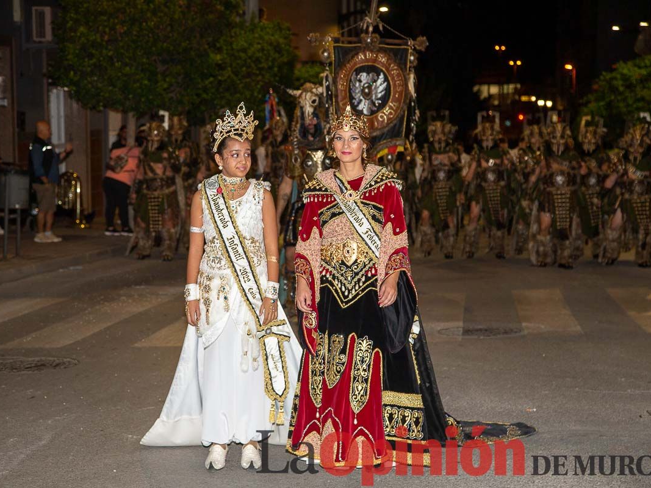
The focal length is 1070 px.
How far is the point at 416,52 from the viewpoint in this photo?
14982mm

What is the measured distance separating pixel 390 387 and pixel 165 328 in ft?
15.8

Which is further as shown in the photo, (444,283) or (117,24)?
(117,24)

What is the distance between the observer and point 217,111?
923 inches

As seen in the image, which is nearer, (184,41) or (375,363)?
(375,363)

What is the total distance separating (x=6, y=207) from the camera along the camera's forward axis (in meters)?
14.9

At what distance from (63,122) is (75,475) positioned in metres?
21.5

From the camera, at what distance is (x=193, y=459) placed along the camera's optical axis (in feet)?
19.1

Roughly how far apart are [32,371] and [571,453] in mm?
4295

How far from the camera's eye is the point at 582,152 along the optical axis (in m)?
16.2

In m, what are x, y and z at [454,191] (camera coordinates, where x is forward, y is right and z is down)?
(16.71, 2.00, -0.81)

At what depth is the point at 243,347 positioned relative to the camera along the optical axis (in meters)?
5.77

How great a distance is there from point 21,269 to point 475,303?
619 centimetres

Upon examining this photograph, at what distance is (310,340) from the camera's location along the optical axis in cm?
571

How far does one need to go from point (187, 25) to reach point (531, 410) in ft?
49.3

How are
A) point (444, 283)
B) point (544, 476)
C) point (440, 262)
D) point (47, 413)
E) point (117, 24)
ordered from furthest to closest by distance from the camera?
point (117, 24) > point (440, 262) > point (444, 283) > point (47, 413) > point (544, 476)

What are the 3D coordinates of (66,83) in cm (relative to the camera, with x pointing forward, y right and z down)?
(2056, -497, -307)

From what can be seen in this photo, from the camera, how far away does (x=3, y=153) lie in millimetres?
22159

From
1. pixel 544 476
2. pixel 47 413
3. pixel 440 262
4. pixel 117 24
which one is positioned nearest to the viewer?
pixel 544 476

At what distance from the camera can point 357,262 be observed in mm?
5630

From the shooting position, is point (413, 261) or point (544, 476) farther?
point (413, 261)

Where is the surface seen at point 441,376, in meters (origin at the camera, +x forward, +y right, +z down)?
(8.00, 0.86, 0.98)

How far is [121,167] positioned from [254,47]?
18.5 feet
